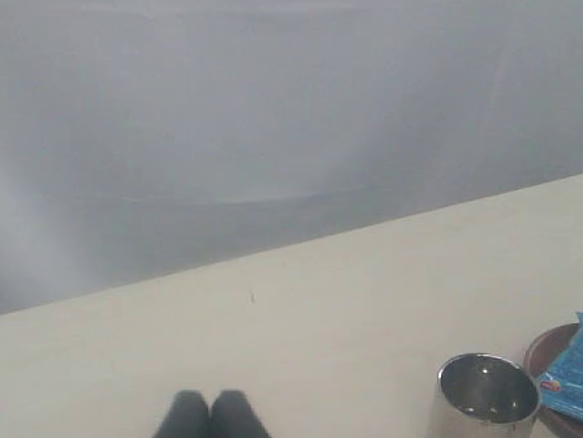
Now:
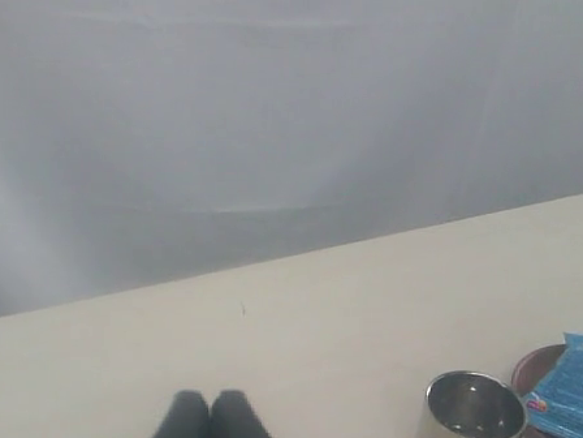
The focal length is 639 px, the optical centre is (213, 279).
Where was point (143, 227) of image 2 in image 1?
[150, 219]
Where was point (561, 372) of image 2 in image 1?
[575, 351]
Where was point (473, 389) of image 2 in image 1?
[485, 371]
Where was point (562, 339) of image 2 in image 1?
[575, 318]
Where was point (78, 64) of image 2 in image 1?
[80, 57]
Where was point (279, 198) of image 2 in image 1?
[285, 186]
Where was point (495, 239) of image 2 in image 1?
[504, 219]
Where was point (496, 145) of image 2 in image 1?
[504, 125]
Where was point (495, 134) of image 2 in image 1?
[502, 114]
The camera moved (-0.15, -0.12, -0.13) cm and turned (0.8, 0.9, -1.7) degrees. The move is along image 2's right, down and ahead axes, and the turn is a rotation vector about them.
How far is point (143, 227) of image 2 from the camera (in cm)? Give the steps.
Same point in image 1: (150, 219)
Lens distortion: small
Corrected for the turn = (150, 219) rotated by (-0.8, -0.9, 1.7) degrees = (142, 226)
Parallax in x = 142 − 143 = -1 px, too small to triangulate
Depth ≈ 97.6 cm
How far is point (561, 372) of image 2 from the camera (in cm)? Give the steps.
Same point in image 1: (575, 351)
Lens distortion: small
Corrected for the turn = (575, 351) rotated by (-0.8, -0.9, 1.7) degrees = (560, 370)
Parallax in y = 370 − 372 = -2 px, too small to triangulate
Depth ≈ 52.5 cm
